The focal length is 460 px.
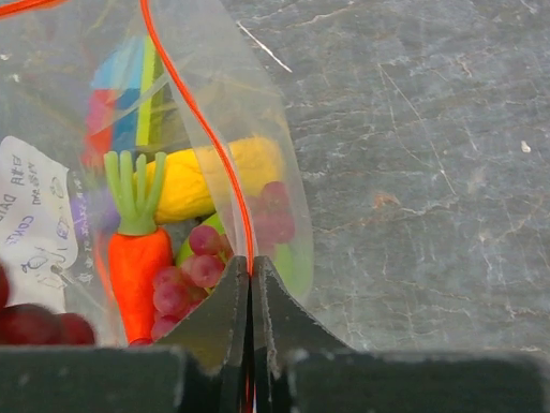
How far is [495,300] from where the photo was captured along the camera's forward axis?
34.8cm

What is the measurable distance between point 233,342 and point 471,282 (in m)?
0.313

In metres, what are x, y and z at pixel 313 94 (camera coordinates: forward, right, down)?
(0.392, 0.032, -0.094)

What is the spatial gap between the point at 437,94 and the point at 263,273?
1.052ft

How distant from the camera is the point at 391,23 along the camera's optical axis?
0.409 meters

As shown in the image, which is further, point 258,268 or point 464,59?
point 464,59

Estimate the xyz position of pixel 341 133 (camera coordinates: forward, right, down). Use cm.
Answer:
(38.2, 5.4, -6.0)

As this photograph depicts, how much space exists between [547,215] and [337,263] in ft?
0.550

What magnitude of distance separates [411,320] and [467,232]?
82mm

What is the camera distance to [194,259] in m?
0.261

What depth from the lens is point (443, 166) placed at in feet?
1.230

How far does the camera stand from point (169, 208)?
0.298 metres

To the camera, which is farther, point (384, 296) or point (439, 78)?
point (439, 78)

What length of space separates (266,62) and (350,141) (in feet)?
0.327

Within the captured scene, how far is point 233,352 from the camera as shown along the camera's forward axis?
76 millimetres

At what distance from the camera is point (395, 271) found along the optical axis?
1.161 ft

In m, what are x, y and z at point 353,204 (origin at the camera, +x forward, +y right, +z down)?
(0.367, 0.061, -0.002)

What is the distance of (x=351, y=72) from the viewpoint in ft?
1.302

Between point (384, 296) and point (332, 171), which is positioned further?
point (332, 171)

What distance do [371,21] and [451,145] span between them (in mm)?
130

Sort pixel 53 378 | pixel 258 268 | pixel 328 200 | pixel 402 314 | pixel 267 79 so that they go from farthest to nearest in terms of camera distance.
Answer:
pixel 267 79 > pixel 328 200 > pixel 402 314 > pixel 258 268 > pixel 53 378

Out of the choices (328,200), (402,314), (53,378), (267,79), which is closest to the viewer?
(53,378)

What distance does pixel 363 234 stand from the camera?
361 mm
